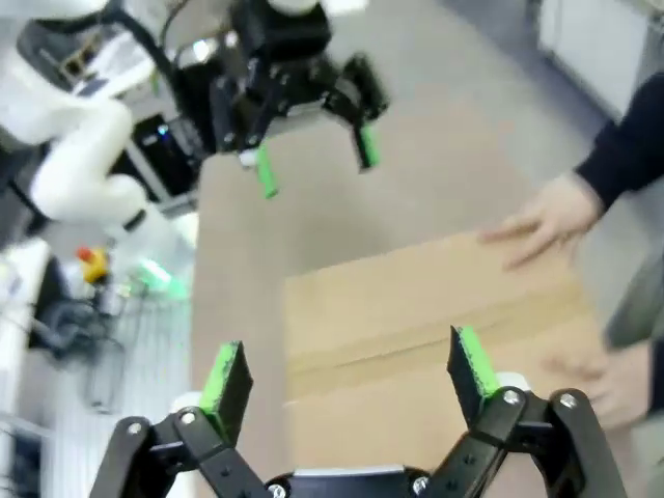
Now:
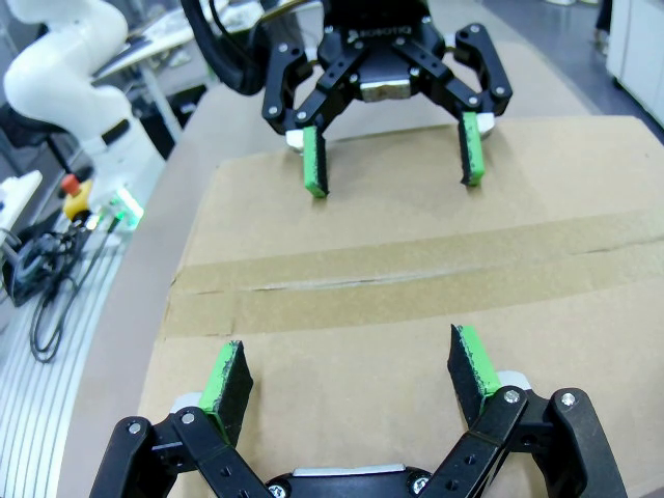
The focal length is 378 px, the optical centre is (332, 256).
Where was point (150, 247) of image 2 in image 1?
[210, 322]
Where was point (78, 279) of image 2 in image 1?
[121, 340]
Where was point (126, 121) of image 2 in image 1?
[142, 211]
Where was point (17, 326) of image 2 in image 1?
[67, 387]
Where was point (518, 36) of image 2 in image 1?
[450, 18]
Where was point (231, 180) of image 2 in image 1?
[292, 296]
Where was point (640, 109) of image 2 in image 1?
[574, 81]
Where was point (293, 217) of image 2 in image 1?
[341, 323]
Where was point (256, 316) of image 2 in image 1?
[340, 383]
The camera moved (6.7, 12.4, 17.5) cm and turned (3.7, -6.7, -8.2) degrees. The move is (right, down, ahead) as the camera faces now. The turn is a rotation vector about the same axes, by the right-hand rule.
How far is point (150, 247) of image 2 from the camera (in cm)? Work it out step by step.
Match in image 1: (210, 322)
Lens distortion: too large to triangulate
Estimated depth ≈ 39.2 cm
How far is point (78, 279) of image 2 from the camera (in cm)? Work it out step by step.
Match in image 1: (121, 340)
Lens distortion: too large to triangulate
Estimated depth ≈ 58.8 cm
